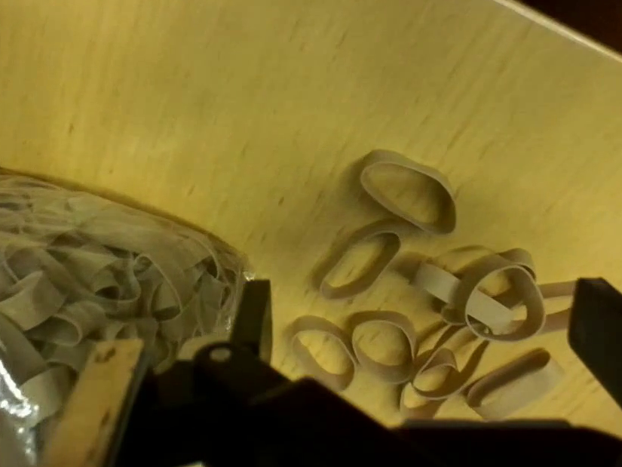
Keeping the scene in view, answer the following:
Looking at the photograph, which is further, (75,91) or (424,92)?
(75,91)

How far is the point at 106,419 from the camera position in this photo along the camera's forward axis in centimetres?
9.4

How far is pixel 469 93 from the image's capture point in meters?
0.24

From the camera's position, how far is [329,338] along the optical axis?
31.4 centimetres

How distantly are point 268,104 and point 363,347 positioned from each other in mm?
146

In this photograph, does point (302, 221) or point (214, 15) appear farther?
point (302, 221)

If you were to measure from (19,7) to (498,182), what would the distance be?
0.747 feet

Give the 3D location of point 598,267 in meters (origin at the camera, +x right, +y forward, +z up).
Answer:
(0.141, 0.268, -0.017)

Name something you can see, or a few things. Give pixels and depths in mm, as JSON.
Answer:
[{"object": "tabletop", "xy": [206, 91], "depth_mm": 255}]

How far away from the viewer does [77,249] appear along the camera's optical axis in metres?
0.22

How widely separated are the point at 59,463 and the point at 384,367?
253 mm

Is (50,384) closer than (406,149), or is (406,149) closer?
(50,384)

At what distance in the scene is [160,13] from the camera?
24.1 cm

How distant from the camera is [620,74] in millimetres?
225

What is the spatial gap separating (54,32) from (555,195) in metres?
0.24

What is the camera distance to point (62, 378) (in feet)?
0.60

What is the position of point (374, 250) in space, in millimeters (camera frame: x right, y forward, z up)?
(33, 283, -9)

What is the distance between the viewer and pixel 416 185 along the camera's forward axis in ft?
0.86
